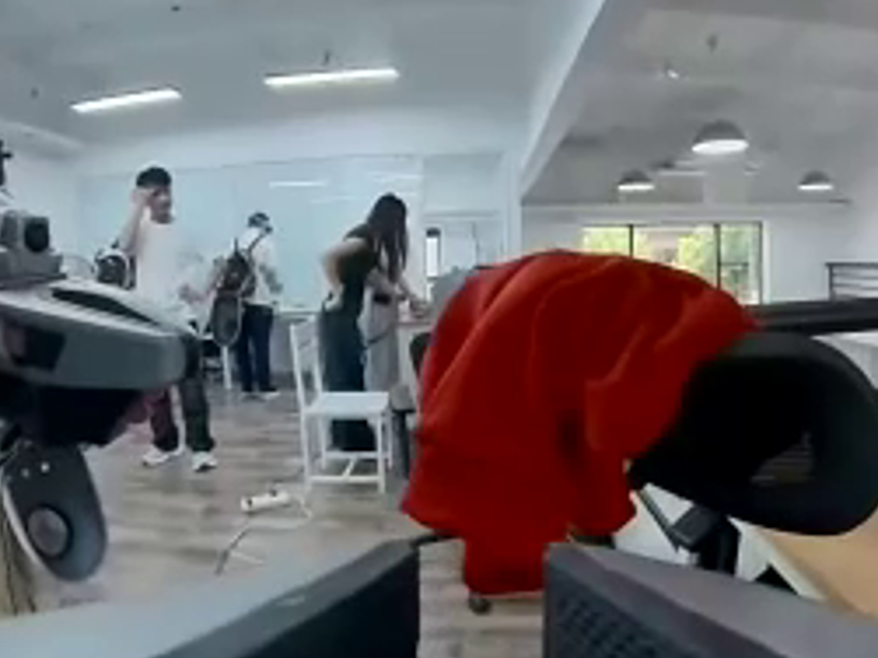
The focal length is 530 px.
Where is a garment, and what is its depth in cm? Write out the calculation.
Location: (557, 369)
Endpoints: (462, 532), (635, 260)
Span in the image = √((635 - 462)² + (532 - 260)²) = 322 px
Real span ≈ 16.8 cm
Distance from the camera = focal length × real span / span in the image = 530 × 16.8 / 322 = 27.7 cm
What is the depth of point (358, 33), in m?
5.164
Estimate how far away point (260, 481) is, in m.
2.699
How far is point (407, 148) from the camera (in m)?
5.477
